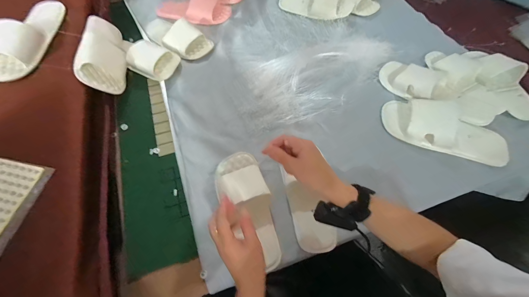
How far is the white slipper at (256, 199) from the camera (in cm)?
46.2
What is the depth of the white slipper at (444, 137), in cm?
54.2
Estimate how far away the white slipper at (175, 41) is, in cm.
67.3
